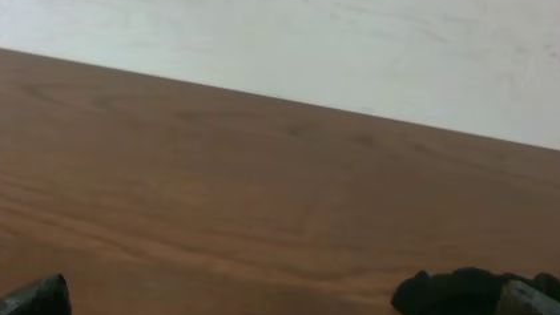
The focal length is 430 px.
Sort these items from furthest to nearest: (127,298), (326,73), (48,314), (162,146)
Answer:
(326,73) → (162,146) → (127,298) → (48,314)

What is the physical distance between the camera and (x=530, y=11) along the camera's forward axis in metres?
0.536

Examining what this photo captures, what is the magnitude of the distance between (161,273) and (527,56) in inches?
20.79

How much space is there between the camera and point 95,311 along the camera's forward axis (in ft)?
0.919

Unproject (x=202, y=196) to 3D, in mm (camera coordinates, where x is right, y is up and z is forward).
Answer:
(-71, -36, 401)

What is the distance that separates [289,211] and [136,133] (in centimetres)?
19.8

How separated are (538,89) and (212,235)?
49.3cm

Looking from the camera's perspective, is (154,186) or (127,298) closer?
(127,298)

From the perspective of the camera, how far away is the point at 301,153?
0.494 meters

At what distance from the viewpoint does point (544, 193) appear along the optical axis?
0.504 meters

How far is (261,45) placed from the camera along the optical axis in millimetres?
581

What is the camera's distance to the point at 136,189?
15.49 inches

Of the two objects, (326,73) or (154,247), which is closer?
(154,247)

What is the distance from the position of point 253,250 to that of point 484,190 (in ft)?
0.958

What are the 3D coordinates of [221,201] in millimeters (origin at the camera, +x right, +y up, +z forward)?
(-54, -40, 398)

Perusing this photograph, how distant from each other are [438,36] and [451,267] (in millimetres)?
321

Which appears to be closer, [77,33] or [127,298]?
[127,298]

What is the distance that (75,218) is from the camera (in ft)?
1.147

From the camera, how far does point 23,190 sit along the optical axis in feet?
1.207

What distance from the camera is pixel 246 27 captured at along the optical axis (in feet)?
1.872

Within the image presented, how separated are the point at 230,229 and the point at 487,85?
423 mm

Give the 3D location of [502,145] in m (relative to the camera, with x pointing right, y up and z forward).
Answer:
(0.312, 0.017, 0.602)

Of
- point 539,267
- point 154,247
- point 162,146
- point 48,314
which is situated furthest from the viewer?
point 162,146
